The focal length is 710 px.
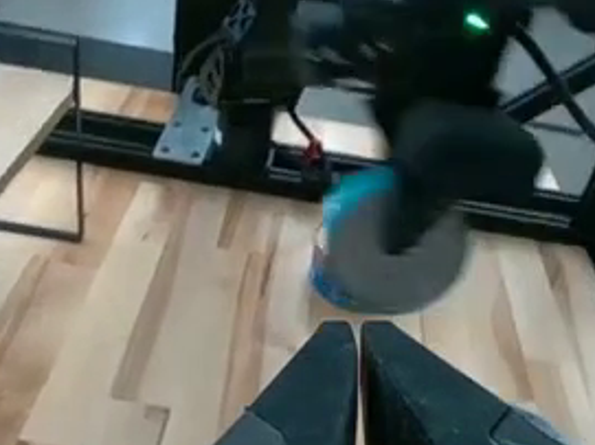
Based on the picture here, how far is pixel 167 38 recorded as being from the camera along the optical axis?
3.22 metres

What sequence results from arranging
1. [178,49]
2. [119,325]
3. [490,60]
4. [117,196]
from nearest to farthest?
[490,60] → [119,325] → [117,196] → [178,49]

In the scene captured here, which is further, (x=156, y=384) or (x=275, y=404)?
(x=156, y=384)

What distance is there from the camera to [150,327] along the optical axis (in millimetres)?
541

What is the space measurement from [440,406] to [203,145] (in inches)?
26.24

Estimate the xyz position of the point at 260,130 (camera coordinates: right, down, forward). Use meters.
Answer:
(-0.037, -0.091, 0.702)

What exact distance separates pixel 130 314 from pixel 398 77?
305 mm

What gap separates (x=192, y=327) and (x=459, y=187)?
30.7cm

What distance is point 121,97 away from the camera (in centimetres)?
81.3

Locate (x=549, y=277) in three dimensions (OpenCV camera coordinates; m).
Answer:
(0.241, 0.053, 0.680)

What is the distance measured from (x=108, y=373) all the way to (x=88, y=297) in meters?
0.08

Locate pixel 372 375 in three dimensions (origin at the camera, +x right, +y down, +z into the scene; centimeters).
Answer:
(0.9, 1.9, 8.8)

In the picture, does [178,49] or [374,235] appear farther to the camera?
[178,49]

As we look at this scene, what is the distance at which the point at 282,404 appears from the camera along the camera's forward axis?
7.5 cm

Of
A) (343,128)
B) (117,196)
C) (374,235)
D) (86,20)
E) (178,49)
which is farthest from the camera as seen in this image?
(86,20)

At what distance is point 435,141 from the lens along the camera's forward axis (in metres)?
0.28

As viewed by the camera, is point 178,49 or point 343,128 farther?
point 178,49

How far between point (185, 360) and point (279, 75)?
0.871 ft

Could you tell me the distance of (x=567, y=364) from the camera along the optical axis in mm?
581

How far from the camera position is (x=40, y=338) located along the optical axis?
1.684 ft

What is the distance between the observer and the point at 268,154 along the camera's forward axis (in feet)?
2.37

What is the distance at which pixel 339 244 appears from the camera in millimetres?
381
